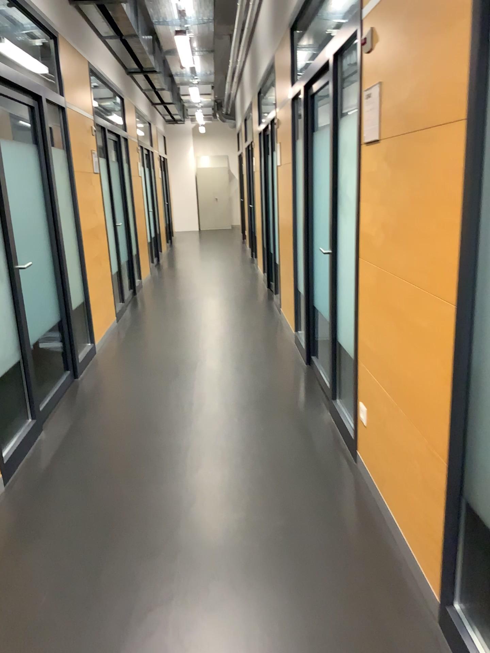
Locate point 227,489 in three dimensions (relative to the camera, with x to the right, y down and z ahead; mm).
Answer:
(-81, 828, 2629)

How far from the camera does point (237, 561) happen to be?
2.13 meters

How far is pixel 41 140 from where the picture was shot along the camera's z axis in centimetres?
392

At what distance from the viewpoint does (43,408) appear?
11.6ft

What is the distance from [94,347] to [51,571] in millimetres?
2917

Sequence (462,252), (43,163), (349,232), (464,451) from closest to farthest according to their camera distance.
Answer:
(462,252), (464,451), (349,232), (43,163)

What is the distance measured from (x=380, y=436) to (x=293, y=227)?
2519mm

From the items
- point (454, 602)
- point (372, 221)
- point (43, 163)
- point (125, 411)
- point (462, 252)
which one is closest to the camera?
point (462, 252)

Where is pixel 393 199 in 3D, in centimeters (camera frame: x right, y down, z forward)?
(55, -44, 200)

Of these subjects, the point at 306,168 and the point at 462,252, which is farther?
the point at 306,168

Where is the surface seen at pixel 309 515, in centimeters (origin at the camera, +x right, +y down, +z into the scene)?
(29, 87, 240)

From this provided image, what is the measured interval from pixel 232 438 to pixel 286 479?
54cm

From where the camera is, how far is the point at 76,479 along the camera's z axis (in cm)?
277

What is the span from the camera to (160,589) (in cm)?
199

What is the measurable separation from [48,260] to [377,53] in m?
2.66

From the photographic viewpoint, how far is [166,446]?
10.1 ft

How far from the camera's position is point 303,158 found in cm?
396

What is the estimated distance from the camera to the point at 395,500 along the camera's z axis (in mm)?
2098

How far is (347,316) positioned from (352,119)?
3.20 feet

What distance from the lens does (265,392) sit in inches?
150

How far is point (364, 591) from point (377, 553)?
22 centimetres

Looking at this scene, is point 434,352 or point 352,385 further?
point 352,385
